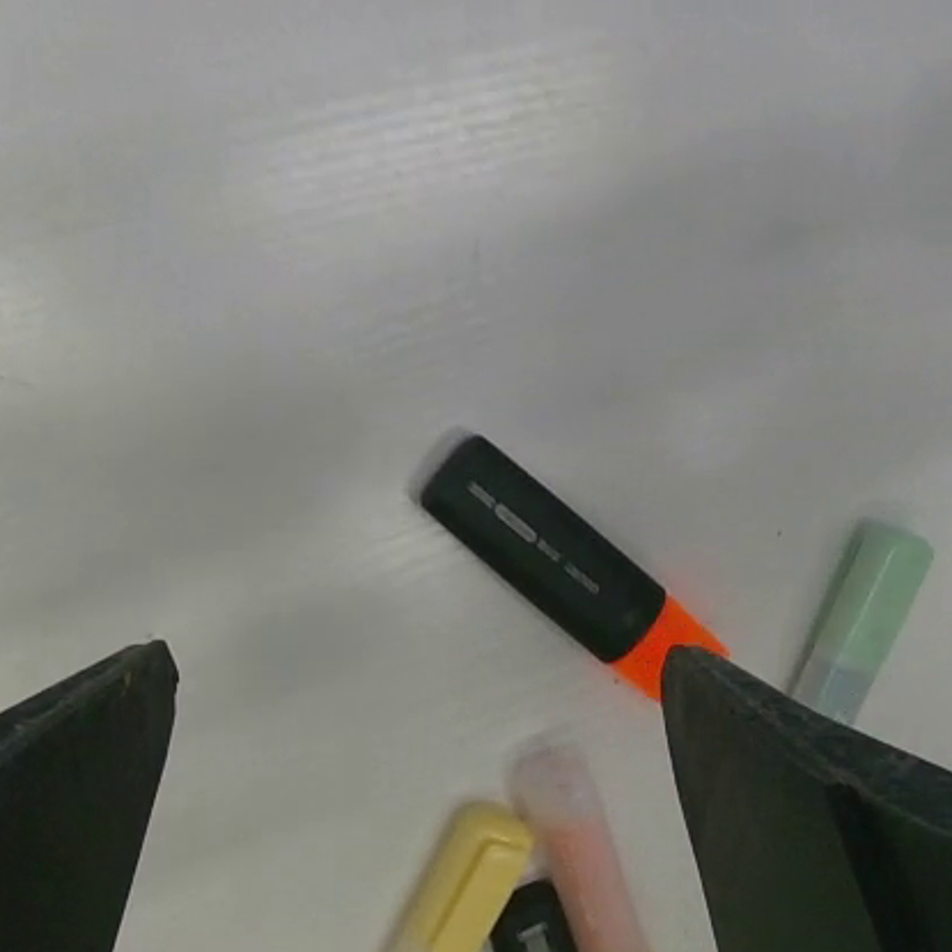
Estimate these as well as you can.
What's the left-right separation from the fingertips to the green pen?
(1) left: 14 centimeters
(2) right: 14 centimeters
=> (2)
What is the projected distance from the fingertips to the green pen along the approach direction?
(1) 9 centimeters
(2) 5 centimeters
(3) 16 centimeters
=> (1)
